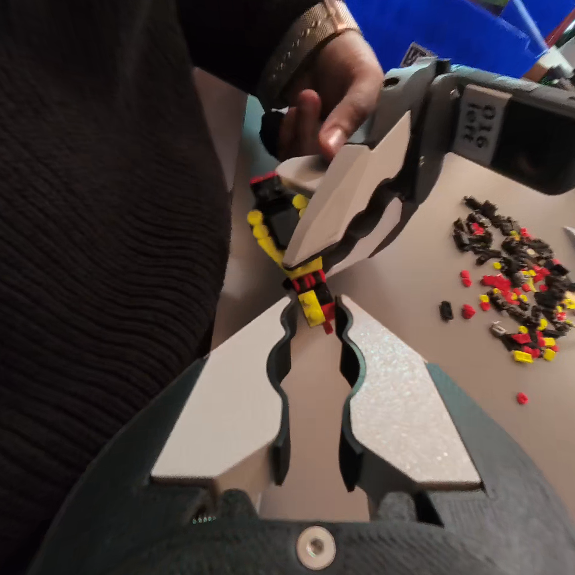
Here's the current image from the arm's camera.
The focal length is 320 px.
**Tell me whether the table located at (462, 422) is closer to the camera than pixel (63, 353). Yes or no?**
Yes

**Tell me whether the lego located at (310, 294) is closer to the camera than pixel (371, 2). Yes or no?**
Yes

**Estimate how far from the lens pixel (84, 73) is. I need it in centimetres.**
16.4

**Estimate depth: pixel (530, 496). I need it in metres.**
0.052

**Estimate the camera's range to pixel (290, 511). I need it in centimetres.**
15.0

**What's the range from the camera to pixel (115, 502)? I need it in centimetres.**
5.8

